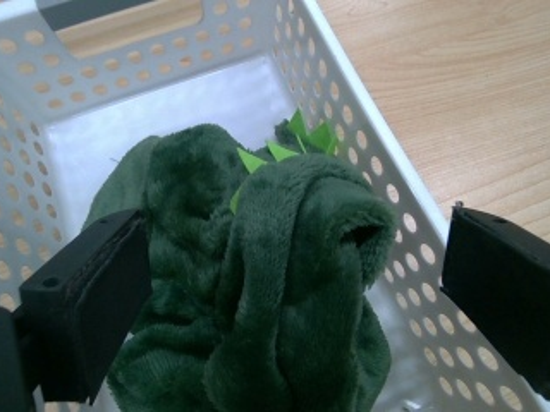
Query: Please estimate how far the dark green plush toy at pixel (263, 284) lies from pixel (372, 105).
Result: Going straight from the dark green plush toy at pixel (263, 284) to pixel (372, 105) covers 9.0 centimeters.
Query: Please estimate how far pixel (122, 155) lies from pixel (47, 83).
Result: Going straight from pixel (122, 155) to pixel (47, 83) covers 5.7 centimeters.
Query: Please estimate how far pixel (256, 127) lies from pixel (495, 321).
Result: Going straight from pixel (256, 127) to pixel (495, 321) covers 18.2 centimeters.
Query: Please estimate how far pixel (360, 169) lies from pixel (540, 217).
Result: Going straight from pixel (360, 169) to pixel (540, 217) covers 12.6 centimeters.
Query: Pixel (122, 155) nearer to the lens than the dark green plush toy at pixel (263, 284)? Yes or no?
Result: No.
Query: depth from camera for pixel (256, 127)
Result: Measured from the camera, pixel (256, 127) is 23.7 centimeters away.
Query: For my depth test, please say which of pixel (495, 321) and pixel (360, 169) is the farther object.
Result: Of pixel (495, 321) and pixel (360, 169), the one with the larger depth is pixel (360, 169).
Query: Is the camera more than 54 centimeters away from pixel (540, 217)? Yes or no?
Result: No.
